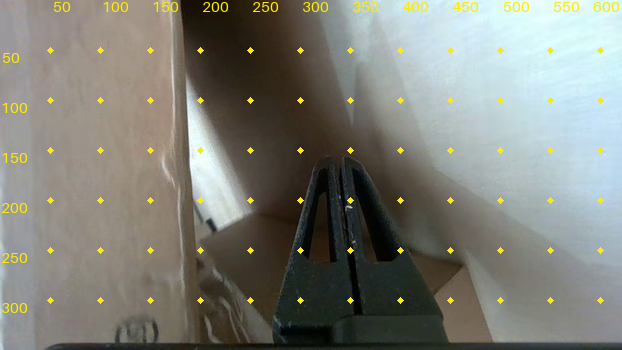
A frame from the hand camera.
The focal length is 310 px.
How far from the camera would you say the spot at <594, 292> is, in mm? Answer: 134
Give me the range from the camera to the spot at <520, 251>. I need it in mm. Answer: 150
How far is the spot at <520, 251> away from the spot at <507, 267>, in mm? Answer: 14
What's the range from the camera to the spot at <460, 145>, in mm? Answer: 150
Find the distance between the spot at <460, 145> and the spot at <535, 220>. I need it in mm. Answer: 46
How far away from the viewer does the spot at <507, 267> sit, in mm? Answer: 159
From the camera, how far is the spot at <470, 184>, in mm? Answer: 155
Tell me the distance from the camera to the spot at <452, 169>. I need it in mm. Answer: 159
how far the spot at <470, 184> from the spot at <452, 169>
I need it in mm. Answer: 11
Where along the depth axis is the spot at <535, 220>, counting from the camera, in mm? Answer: 139
